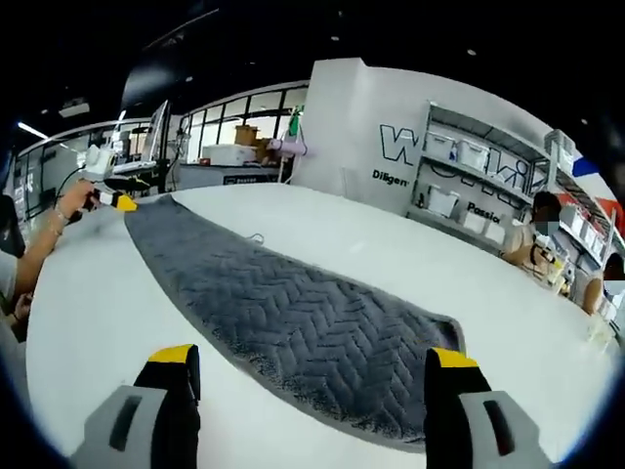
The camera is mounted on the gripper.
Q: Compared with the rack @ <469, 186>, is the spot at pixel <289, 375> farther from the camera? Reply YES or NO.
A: NO
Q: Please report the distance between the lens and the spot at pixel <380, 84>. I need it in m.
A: It's about 2.152 metres away.
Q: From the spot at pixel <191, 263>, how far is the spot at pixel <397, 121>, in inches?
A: It's about 120.2 inches.
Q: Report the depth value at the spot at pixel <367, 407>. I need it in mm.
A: Maybe 117 millimetres.
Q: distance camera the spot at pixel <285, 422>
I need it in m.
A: Looks like 0.106 metres.
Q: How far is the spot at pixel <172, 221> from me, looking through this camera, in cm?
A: Maybe 38.0 centimetres.
